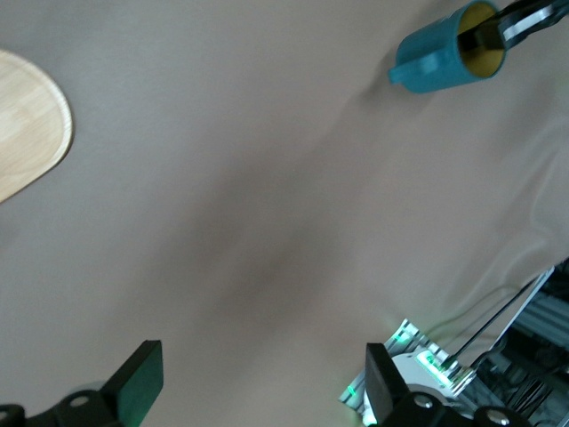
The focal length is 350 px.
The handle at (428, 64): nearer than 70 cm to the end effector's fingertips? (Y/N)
Y

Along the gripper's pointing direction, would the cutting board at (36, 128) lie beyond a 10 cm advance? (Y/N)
Y

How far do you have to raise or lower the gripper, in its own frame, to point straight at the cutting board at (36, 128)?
It's 14.0 cm up.

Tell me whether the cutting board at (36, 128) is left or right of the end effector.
That's left.

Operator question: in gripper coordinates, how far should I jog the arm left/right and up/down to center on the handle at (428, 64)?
Move the gripper 19.3 cm right and 23.6 cm up.

